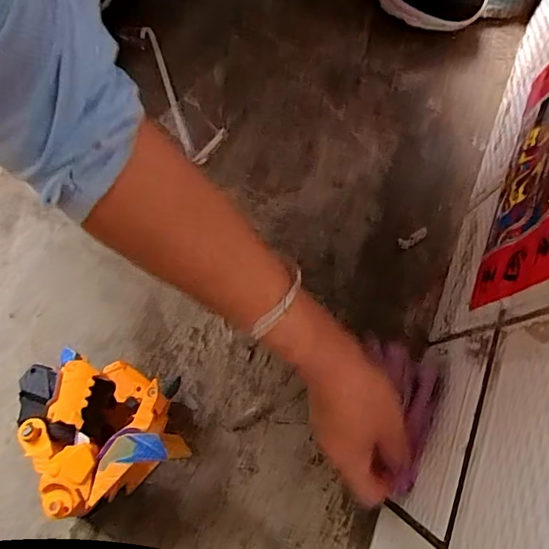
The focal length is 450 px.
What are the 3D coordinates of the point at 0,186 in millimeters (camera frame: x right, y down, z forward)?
(-279, -89, 464)

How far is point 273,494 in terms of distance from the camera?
0.40 m

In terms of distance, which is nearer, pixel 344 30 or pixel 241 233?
pixel 241 233

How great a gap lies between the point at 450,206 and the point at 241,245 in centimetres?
27.2

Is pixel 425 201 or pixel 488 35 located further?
pixel 488 35

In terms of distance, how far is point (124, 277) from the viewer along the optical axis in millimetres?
443

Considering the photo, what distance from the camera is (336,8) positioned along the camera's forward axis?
1.745 feet

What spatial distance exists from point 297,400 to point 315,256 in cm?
14.0

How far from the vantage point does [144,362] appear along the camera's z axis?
0.42m

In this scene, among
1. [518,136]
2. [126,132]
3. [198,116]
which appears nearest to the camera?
[126,132]

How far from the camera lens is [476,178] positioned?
0.47 meters

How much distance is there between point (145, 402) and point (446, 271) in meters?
0.30

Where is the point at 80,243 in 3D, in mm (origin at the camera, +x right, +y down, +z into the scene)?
(-192, -31, 452)

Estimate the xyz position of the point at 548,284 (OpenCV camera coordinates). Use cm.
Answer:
(15.3, 0.6, 25.5)

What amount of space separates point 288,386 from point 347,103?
1.014ft

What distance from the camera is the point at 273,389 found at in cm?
41.7

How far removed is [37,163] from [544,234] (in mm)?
285

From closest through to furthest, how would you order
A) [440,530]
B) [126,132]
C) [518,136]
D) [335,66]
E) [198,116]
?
[126,132] < [440,530] < [518,136] < [198,116] < [335,66]

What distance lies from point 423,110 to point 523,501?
1.337ft

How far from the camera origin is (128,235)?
0.24m

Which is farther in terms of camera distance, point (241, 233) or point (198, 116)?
point (198, 116)

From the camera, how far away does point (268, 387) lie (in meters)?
0.42

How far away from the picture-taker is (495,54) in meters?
0.51
